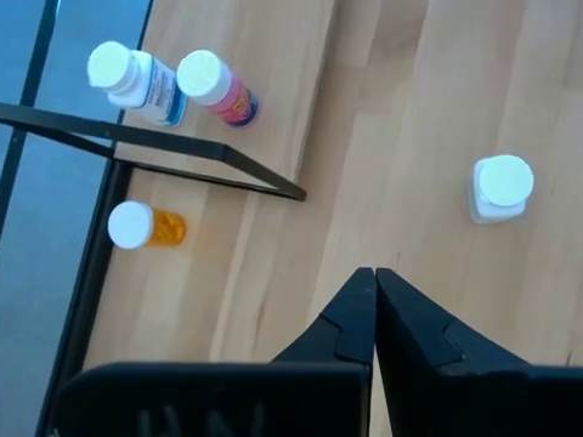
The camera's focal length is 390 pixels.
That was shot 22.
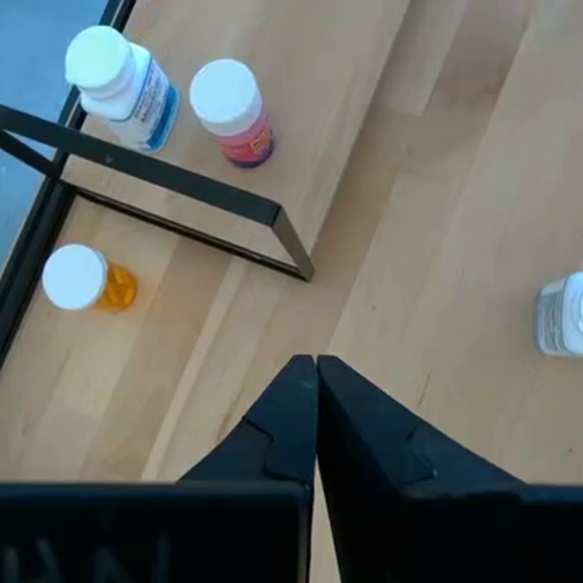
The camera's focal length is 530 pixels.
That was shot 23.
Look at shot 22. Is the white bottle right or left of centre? Left.
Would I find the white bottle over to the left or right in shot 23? Left.
